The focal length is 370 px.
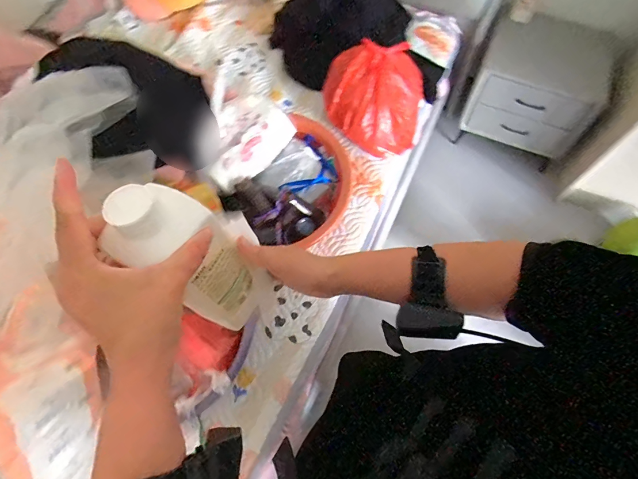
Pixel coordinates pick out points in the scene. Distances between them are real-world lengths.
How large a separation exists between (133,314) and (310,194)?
728 mm

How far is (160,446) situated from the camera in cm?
29.9

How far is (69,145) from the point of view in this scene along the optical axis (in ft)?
2.227

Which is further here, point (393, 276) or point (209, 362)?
point (209, 362)

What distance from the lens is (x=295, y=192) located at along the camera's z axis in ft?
3.245

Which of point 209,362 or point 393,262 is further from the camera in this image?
point 209,362

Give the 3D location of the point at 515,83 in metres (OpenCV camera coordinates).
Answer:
(0.827, -0.656, 1.488)

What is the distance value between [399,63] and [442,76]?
49.3 cm

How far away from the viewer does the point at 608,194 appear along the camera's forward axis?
1.665 m

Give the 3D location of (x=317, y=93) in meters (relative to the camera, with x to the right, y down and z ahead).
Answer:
(-0.002, -0.495, 1.264)

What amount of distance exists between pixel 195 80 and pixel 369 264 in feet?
3.095

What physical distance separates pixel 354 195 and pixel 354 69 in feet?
1.166

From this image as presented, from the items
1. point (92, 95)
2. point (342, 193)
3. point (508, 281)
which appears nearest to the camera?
point (508, 281)

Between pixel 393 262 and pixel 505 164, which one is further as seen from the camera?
pixel 505 164

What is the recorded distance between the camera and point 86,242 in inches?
11.84

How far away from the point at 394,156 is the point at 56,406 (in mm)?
1031

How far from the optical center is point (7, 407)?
0.579 m

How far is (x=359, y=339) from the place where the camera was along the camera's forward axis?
1.279 metres

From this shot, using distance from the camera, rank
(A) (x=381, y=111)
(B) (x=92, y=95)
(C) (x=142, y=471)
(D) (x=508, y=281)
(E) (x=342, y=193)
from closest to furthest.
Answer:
(C) (x=142, y=471) → (D) (x=508, y=281) → (B) (x=92, y=95) → (E) (x=342, y=193) → (A) (x=381, y=111)

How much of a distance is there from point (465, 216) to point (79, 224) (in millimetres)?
1874

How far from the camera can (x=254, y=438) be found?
0.908 m

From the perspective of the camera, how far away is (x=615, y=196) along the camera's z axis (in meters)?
1.620

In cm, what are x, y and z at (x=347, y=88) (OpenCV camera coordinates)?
(8.7, -44.0, 108.2)
